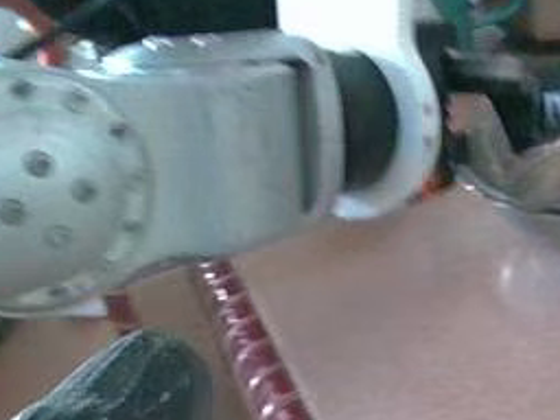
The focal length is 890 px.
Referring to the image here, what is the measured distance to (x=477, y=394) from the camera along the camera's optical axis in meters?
0.276

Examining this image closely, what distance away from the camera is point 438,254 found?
0.362 meters

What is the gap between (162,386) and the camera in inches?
3.52

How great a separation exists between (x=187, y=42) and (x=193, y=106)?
4.4 centimetres

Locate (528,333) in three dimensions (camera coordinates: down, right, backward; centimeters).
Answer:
(4.2, 8.6, -29.5)

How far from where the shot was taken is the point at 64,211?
220 millimetres

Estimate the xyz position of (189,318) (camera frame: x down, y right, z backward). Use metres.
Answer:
(0.054, -0.044, -0.447)

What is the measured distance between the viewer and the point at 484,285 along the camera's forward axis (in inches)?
13.07

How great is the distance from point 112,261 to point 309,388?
0.344ft

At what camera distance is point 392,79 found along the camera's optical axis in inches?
11.02

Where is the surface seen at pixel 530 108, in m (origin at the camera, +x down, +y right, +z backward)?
(-0.036, 0.088, -0.306)

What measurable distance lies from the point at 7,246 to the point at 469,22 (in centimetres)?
35.3

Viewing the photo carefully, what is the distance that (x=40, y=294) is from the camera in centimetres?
22.6

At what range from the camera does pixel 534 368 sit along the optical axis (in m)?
0.278

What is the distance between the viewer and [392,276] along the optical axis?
14.09 inches
